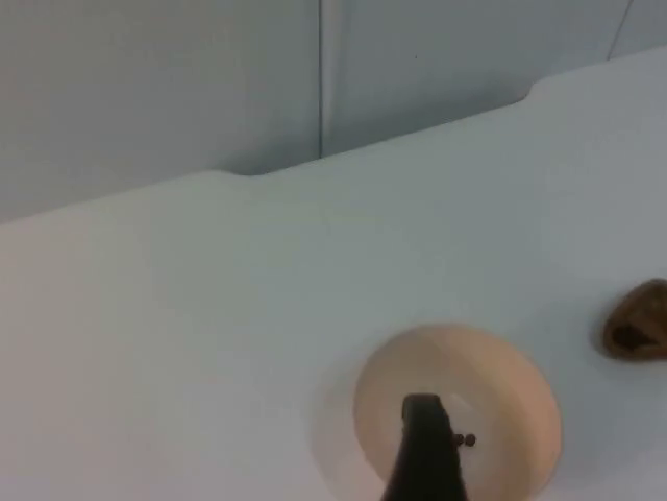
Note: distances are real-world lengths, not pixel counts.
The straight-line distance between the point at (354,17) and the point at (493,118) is twenty-four centimetres.
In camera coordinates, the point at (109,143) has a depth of sixty centimetres.
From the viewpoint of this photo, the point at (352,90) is sixty-six centimetres away.
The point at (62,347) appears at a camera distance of fifty-five centimetres.
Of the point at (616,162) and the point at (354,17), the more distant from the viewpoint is the point at (616,162).
